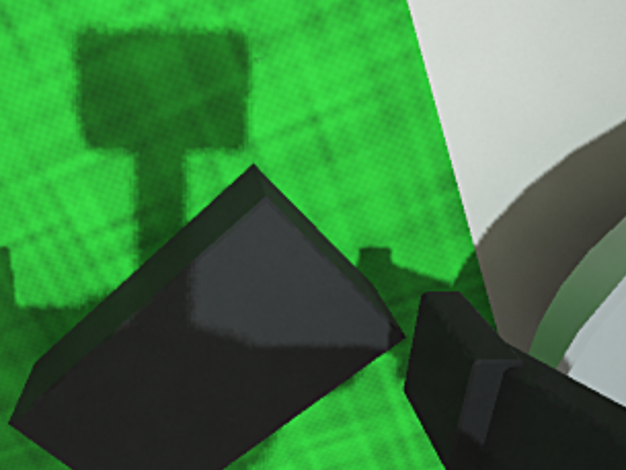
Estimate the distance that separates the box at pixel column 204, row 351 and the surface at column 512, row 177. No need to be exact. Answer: A straight line from the box at pixel column 204, row 351 to the surface at column 512, row 177 would be 0.09 m long.
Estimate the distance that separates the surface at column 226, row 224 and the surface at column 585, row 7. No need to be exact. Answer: A straight line from the surface at column 226, row 224 to the surface at column 585, row 7 would be 0.10 m long.
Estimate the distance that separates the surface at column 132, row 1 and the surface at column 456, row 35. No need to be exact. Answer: A straight line from the surface at column 132, row 1 to the surface at column 456, row 35 would be 0.08 m long.
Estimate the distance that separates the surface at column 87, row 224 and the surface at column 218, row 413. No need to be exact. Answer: A straight line from the surface at column 87, row 224 to the surface at column 218, row 413 would be 0.06 m long.
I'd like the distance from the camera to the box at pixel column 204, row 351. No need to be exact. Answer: From where the picture was taken, the box at pixel column 204, row 351 is about 0.13 m away.
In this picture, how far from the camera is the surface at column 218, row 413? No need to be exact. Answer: The surface at column 218, row 413 has a depth from the camera of 0.14 m.
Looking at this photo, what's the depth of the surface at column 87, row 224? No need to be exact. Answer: The surface at column 87, row 224 lies at roughly 0.14 m from the camera.
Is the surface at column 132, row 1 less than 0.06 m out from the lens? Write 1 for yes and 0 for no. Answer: 0
